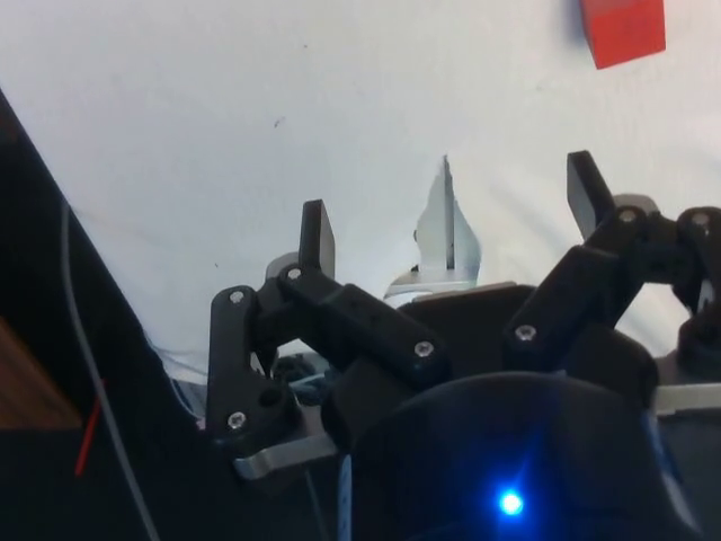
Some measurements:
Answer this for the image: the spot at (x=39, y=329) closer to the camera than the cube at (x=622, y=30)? no
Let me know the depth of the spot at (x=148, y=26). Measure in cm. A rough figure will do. About 54 cm.
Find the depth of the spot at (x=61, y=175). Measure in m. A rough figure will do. The camera is 0.66 m from the spot at (x=61, y=175).
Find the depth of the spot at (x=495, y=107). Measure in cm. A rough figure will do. Maybe 59 cm.
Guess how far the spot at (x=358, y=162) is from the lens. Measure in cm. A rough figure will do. Depth: 64 cm.
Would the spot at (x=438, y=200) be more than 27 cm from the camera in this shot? yes
